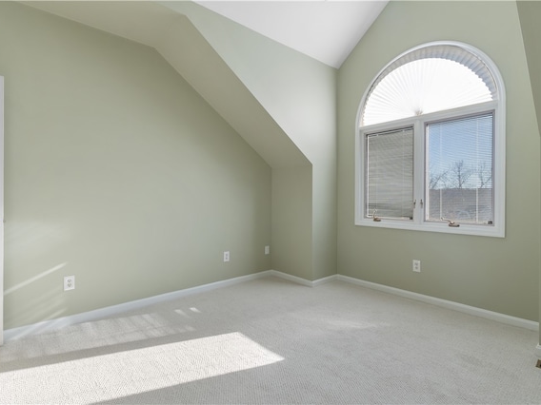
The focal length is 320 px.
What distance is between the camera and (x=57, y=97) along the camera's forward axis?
8.91 feet

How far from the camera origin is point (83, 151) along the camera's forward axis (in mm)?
2854

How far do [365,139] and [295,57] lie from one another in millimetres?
1247

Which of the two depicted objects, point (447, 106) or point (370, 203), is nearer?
point (447, 106)

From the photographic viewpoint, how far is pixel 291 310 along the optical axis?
3.09 metres

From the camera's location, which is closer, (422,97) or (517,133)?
(517,133)

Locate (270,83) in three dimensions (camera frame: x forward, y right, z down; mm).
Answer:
(3415, -1, -1259)

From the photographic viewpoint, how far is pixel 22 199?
256cm

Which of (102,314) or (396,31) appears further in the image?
(396,31)

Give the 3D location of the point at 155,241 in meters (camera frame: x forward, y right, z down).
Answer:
(3.32, -1.16, 0.39)

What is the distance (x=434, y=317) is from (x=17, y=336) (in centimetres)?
343

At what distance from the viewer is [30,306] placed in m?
2.62

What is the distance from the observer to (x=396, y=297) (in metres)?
3.45

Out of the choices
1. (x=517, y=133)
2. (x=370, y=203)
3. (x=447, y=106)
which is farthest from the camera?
(x=370, y=203)

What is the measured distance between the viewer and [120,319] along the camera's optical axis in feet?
9.39

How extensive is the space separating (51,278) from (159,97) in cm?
192

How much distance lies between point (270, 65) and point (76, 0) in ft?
5.73

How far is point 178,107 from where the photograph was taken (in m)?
3.47

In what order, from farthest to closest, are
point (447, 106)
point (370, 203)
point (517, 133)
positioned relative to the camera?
point (370, 203)
point (447, 106)
point (517, 133)

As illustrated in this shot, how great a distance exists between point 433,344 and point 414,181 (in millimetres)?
1679

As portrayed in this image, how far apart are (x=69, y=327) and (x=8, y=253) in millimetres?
752

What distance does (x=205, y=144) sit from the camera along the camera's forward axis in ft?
12.2

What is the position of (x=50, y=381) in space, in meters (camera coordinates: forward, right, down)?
(1.93, -1.29, 1.05)
